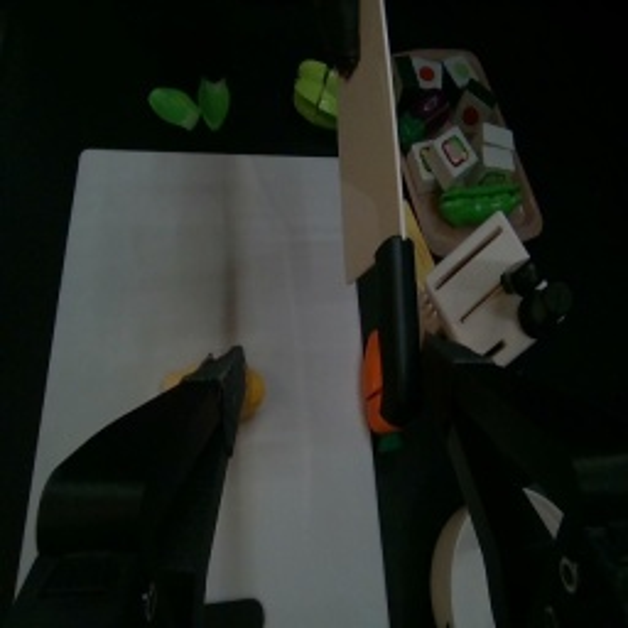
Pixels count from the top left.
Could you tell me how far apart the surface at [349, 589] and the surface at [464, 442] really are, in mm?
230
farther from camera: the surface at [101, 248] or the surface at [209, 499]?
surface at [101, 248]
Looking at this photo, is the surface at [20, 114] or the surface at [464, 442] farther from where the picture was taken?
surface at [20, 114]
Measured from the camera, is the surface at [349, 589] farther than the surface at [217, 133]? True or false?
False
